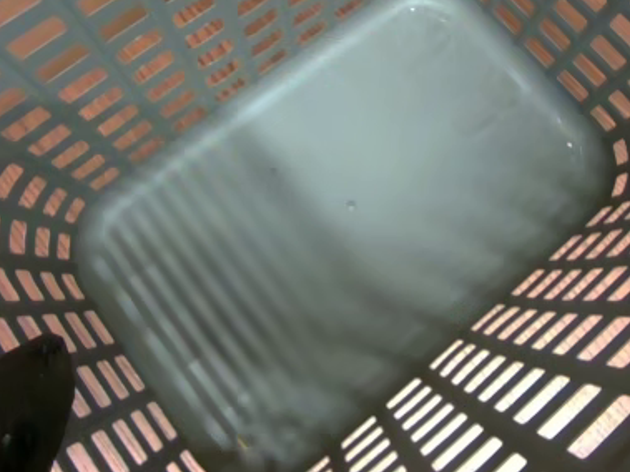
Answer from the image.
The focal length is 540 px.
lateral move to align with the grey basket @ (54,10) (m; positive means right) ... -0.131
forward gap from the gripper tips along the gripper's axis to the grey basket (m) ... 0.176
gripper line to the grey basket, vertical (wrist cam) (m; use signs: + is up) ... 0.033
